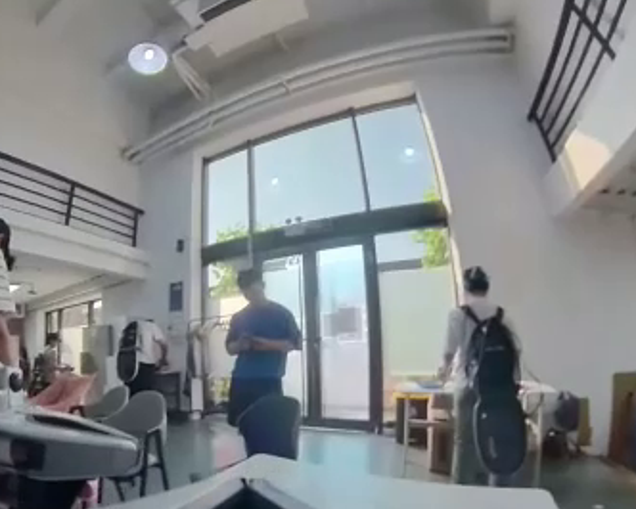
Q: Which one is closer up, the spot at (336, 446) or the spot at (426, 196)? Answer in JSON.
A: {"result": "spot at (336, 446)"}
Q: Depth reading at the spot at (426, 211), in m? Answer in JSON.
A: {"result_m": 3.67}
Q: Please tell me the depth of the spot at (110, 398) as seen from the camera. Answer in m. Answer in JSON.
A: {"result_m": 1.65}
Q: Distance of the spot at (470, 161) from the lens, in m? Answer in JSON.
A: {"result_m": 3.49}
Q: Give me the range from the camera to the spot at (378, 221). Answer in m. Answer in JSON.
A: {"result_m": 3.81}
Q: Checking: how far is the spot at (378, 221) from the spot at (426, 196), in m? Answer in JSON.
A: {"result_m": 0.69}
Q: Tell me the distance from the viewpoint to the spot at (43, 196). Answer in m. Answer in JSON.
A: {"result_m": 2.94}
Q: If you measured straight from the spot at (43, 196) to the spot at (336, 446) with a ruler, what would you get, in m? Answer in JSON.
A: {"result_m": 4.98}
